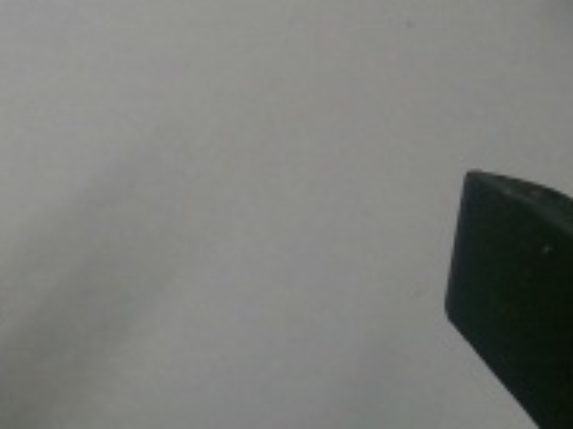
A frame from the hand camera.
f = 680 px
I'm wondering how far the point at (386, 186) is from the point at (82, 236). Give it in centimeters.
9.2 cm
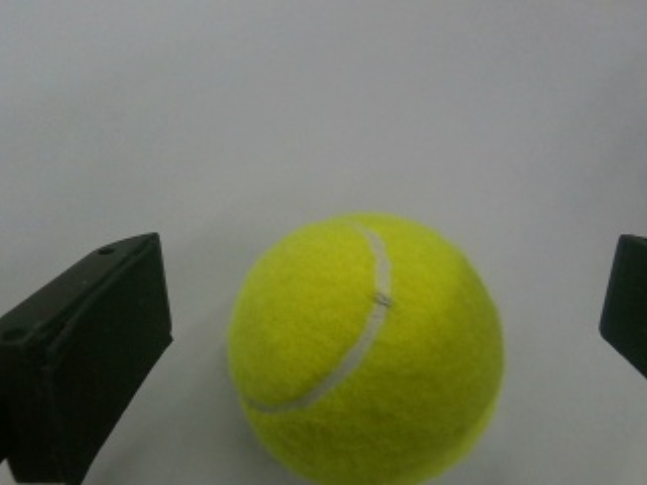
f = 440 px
I'm wondering how far the point at (611, 231) is from the point at (316, 116). Give it in centimeters.
14.8 cm
